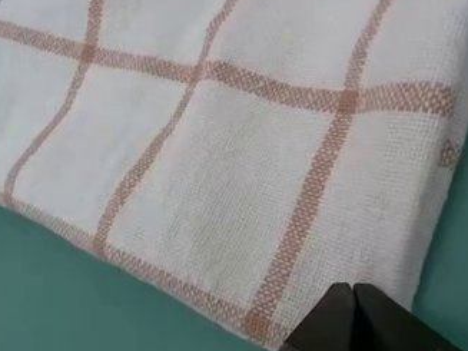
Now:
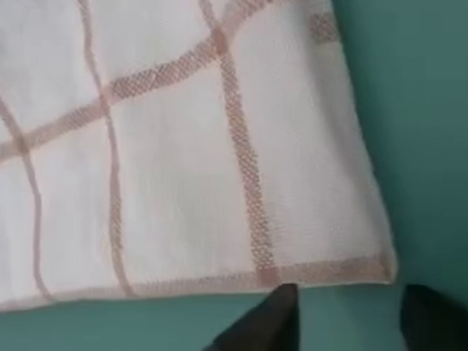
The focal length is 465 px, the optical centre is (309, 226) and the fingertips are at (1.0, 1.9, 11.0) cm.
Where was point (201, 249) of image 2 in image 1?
[205, 258]
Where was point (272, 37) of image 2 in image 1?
[406, 138]
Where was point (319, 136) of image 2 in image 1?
[397, 246]
